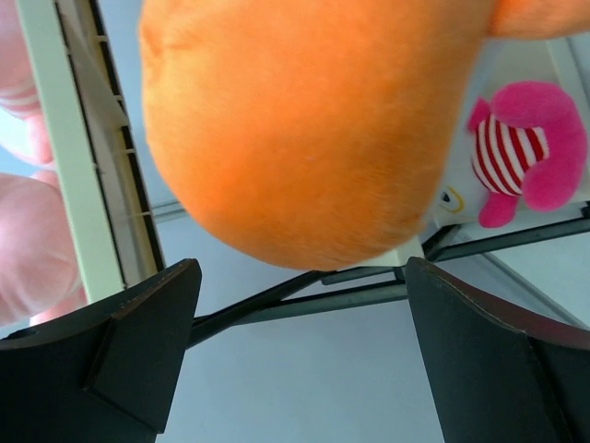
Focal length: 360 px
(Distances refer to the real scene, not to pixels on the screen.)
[request] Next, the distance between pixel [171, 226] and pixel [2, 325]. Tell me briefly.
[reply] Somewhere around 52.8 centimeters.
[request] What distance is pixel [2, 325] from the camera at? Answer in a sentence.
[reply] Its depth is about 21.7 centimeters.
[request] Measure how far pixel [50, 302] and pixel [508, 192] are from each other. Tell me briefly.
[reply] About 38.2 centimeters apart.
